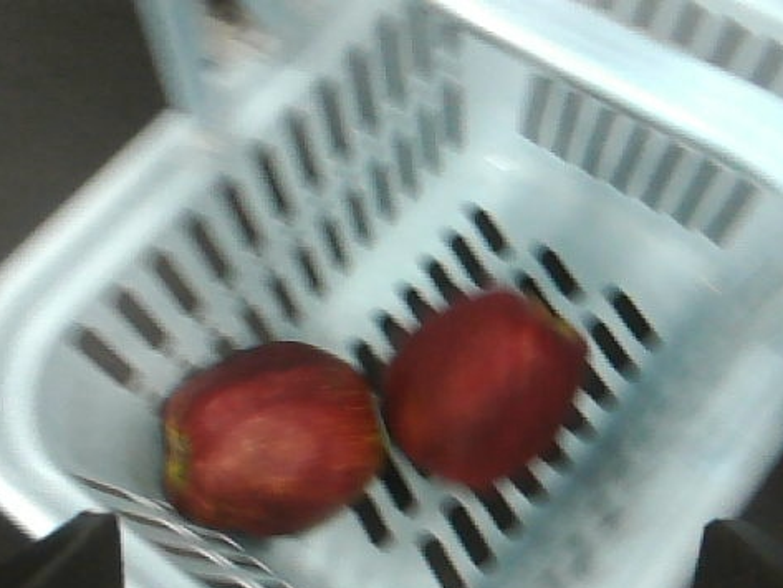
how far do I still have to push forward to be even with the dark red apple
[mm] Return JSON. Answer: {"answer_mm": 157}
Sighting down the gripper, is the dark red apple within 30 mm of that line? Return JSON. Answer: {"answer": false}
